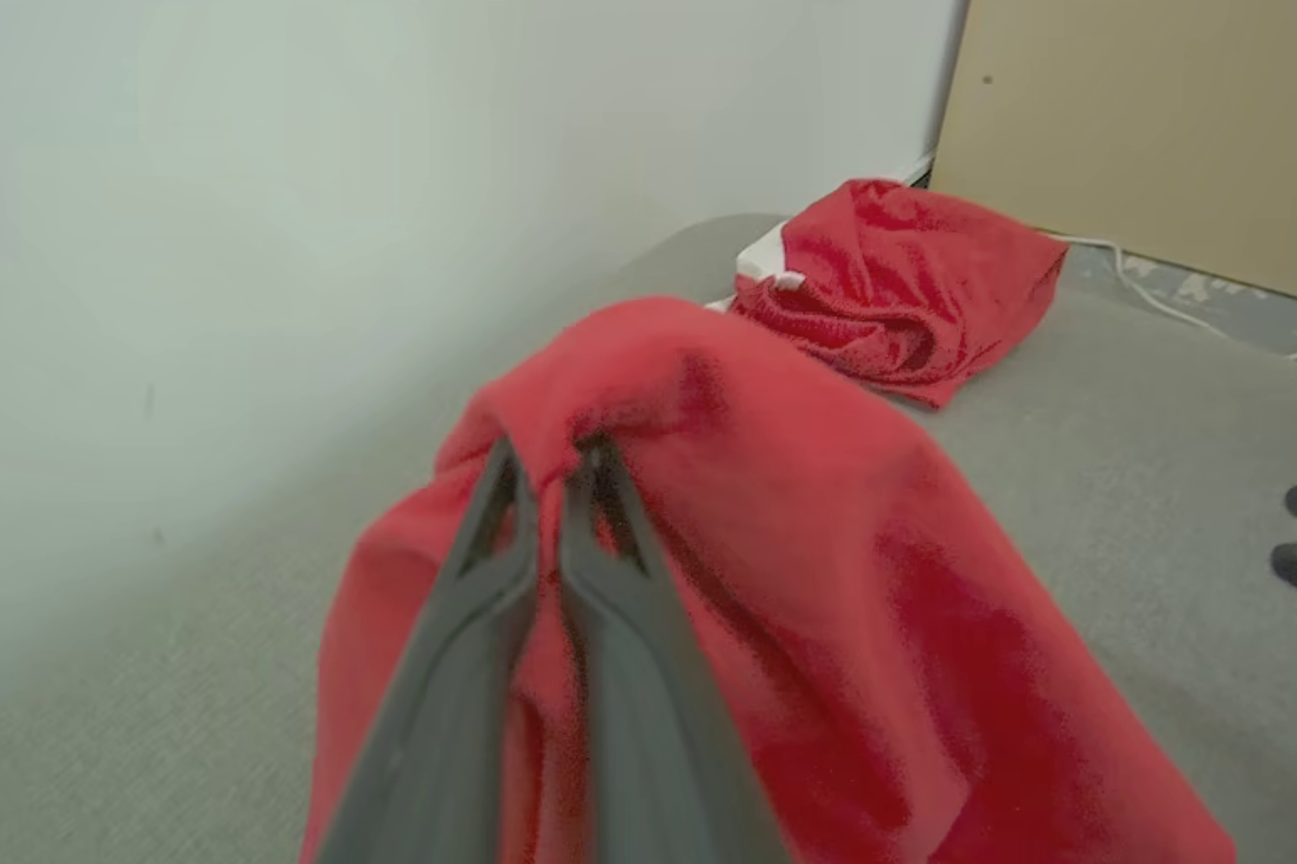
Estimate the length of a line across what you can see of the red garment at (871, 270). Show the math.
Physical size ≈ 14.1 cm
Endpoints: (781, 229), (1022, 339)
Size in the image = √((1022 − 781)² + (339 − 229)²) = 265 px
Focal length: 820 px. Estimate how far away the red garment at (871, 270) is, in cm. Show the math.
Distance = focal length × physical size / size in the image = 820 × 14.1 / 265 = 43.6 cm
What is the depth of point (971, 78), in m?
1.334
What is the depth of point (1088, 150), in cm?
129.2
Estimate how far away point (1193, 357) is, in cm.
44.9
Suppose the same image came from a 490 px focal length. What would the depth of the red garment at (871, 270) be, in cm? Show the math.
Distance = focal length × physical size / size in the image = 490 × 14.1 / 265 = 26.1 cm
